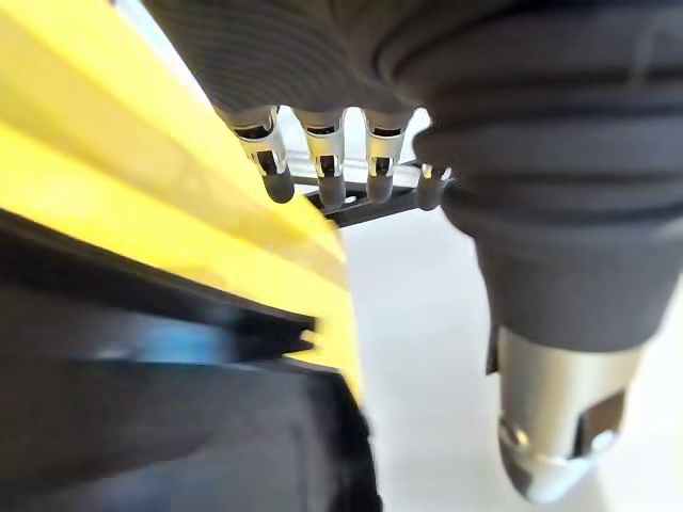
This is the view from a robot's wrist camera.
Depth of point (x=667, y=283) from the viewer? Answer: I'd say 5.7 centimetres.
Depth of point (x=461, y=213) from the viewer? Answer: I'd say 6.8 centimetres.
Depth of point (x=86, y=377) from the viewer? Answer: I'd say 13.1 centimetres.
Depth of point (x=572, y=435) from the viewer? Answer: I'd say 8.4 centimetres.
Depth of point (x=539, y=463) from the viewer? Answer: I'd say 9.4 centimetres.
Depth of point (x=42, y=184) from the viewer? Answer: I'd say 14.2 centimetres.
